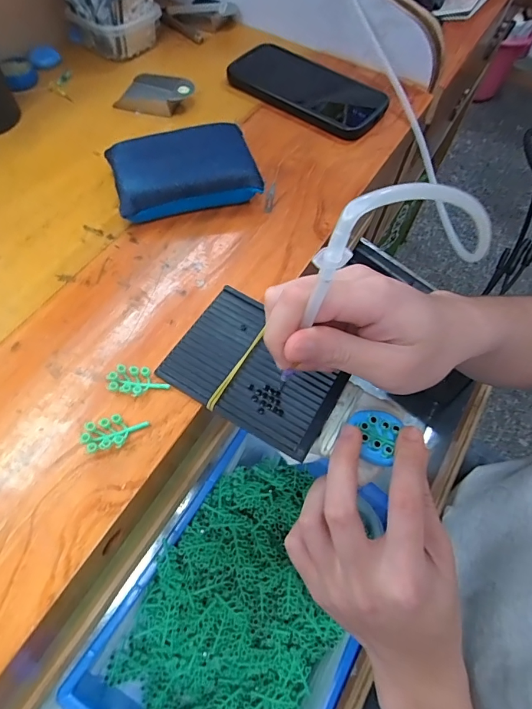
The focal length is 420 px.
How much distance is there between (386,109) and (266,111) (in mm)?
119

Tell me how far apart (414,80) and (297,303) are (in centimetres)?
39.2

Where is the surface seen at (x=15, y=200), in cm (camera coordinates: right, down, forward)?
(-20.5, -12.6, 34.1)

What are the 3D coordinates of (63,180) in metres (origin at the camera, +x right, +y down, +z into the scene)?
(-0.174, -0.150, 0.358)

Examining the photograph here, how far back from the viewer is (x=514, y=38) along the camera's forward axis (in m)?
1.66

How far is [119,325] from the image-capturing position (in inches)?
11.28

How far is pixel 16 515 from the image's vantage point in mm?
224

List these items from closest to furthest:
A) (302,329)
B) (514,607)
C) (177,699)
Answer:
(302,329) → (514,607) → (177,699)

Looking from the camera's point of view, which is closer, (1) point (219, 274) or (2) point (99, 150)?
(1) point (219, 274)

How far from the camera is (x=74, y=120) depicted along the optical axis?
0.40 m

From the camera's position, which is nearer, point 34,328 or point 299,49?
point 34,328

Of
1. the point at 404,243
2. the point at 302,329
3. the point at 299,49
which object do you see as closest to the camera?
the point at 302,329

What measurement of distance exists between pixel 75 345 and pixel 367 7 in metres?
0.44

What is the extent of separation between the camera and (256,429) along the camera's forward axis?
0.25 meters

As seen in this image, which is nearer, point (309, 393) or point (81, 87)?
point (309, 393)

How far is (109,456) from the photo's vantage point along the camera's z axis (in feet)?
0.80

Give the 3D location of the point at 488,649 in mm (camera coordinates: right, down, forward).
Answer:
(165, 218, 309)

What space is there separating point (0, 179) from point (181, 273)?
0.608 feet

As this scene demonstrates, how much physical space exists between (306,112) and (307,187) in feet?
0.32

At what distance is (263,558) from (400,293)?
0.28m

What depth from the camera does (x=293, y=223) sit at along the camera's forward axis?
345 mm

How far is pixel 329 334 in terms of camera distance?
21.2 cm

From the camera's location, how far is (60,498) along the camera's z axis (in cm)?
22.9
